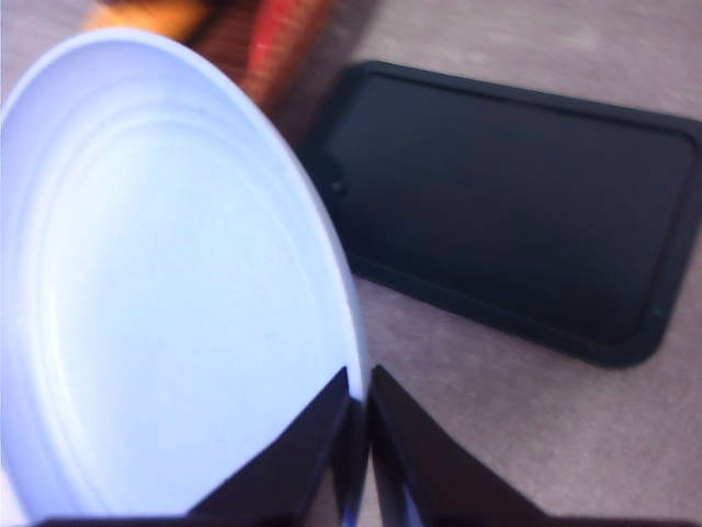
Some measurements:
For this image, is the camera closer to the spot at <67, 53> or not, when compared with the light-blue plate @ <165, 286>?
Yes
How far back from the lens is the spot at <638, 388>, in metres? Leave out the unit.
0.266
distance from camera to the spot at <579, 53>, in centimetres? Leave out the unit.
34.8
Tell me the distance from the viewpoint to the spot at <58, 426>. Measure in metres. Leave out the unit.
0.207
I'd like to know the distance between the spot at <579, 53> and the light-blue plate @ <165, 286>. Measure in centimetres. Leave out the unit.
32.1
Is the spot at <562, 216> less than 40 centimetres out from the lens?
Yes
